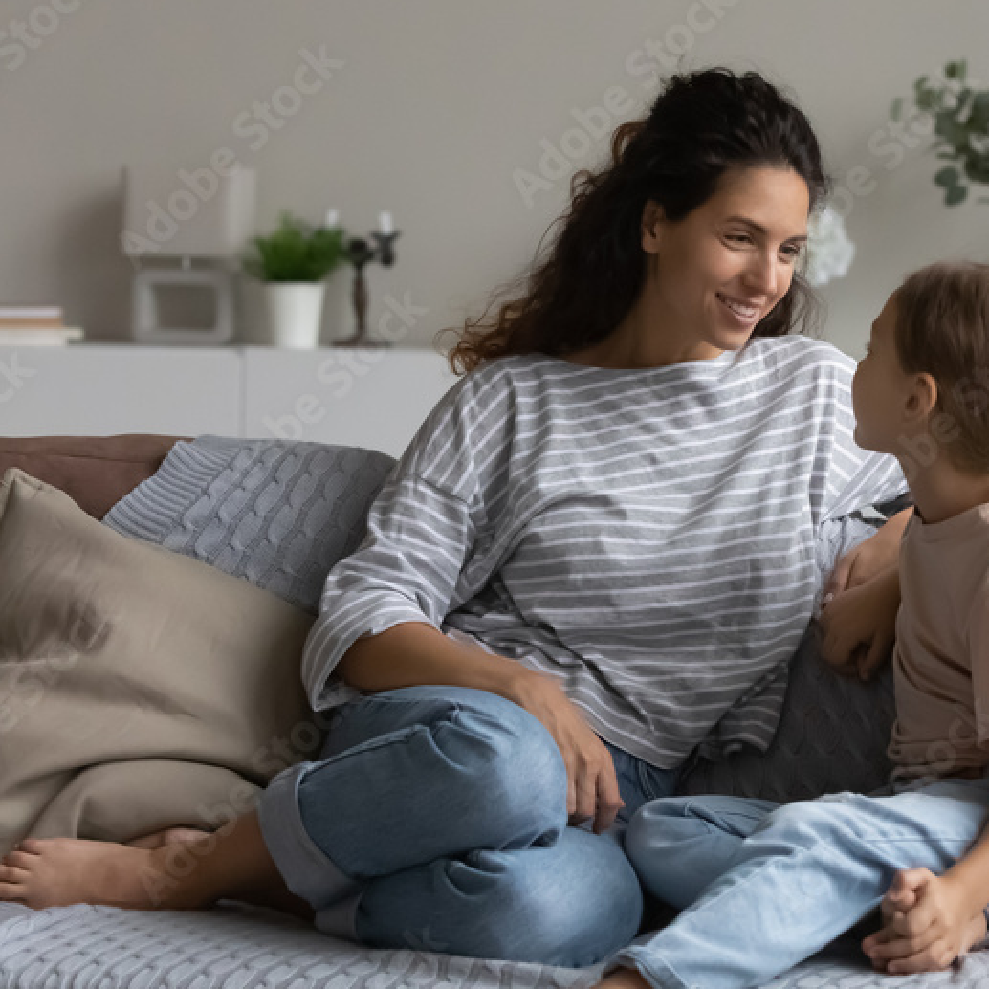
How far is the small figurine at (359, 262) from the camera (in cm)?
402.0
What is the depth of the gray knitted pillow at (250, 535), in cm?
199.4
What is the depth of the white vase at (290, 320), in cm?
395.3
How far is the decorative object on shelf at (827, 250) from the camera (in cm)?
376.4
